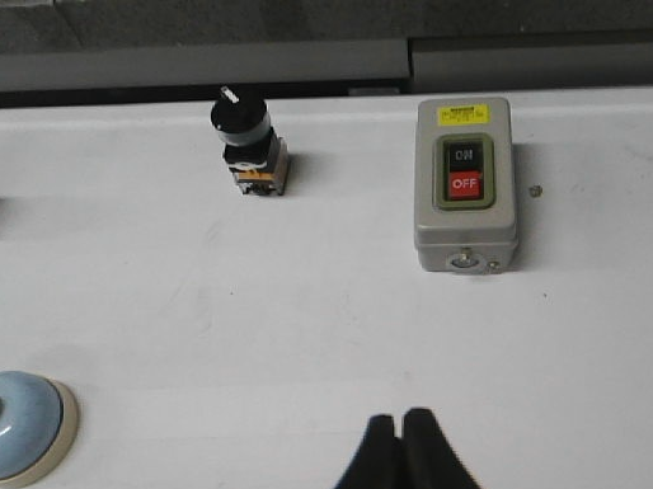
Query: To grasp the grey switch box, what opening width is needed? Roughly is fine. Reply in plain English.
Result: The real-world width of the grey switch box is close to 6 centimetres.
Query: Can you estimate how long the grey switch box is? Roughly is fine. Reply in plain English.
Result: Physically, the grey switch box is about 11 centimetres in length.
